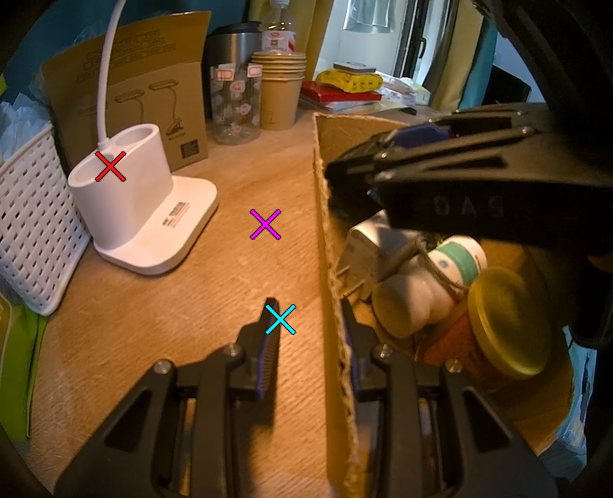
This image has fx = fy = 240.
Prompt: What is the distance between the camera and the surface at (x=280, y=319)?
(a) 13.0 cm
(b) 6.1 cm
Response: (a)

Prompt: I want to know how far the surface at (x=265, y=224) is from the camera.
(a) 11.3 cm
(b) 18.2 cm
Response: (b)

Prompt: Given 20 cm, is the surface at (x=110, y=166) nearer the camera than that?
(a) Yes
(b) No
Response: (a)

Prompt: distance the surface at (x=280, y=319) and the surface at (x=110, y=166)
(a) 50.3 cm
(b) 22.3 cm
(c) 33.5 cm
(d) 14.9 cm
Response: (d)

